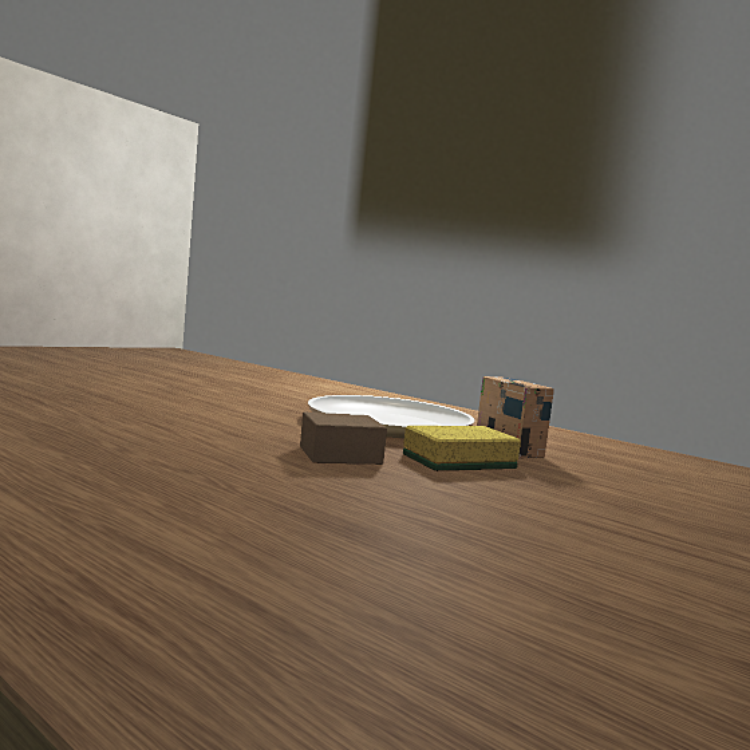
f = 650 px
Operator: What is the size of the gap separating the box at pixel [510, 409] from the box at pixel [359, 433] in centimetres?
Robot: 14.3
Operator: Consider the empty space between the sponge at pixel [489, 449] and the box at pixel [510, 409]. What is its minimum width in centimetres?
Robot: 2.7
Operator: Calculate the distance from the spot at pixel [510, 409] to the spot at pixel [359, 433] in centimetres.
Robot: 17.8
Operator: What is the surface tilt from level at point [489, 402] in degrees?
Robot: 90
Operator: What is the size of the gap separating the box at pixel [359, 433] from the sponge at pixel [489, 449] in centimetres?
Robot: 3.1
